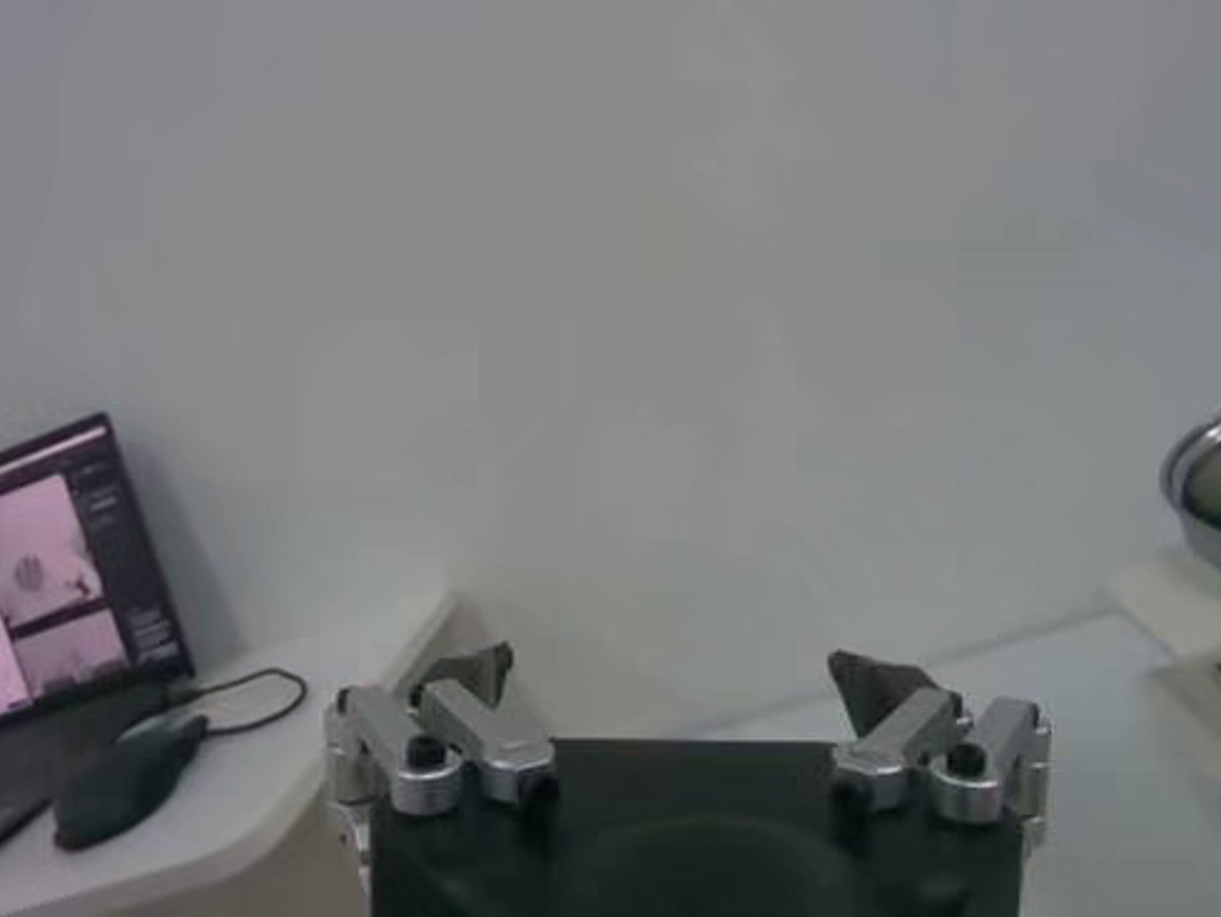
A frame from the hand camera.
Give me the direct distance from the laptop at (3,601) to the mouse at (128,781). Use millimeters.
roughly 386 millimeters

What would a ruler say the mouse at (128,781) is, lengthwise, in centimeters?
That's around 11.9 centimeters.

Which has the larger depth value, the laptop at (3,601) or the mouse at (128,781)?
That's the laptop.

